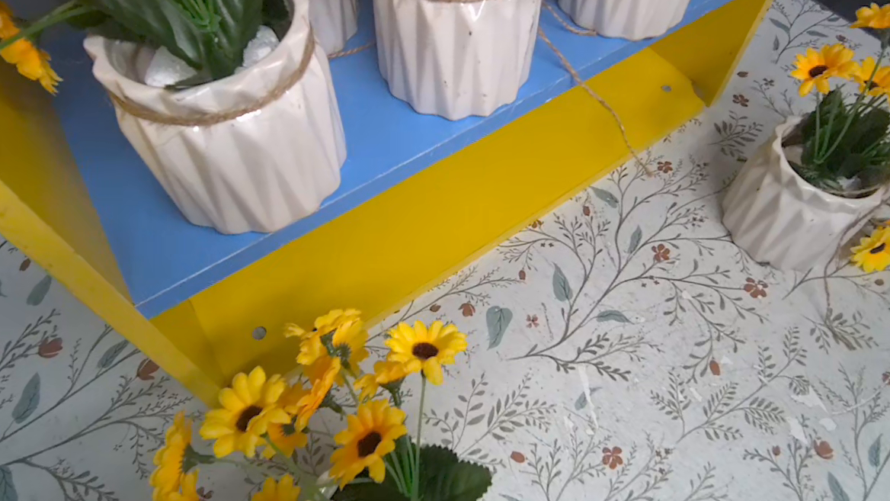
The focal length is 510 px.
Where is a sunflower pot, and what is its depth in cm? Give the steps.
Position in the image: (238, 141)
Edges: (134, 148), (332, 83)
Size in the image = sqrt((332 - 134)^2 + (148 - 83)^2) = 208 px
True size: about 8.2 cm
Depth = focal length * true size / size in the image = 510 * 8.2 / 208 = 20.1 cm
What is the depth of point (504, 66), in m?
0.27
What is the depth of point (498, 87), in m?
0.28
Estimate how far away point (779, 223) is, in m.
0.39
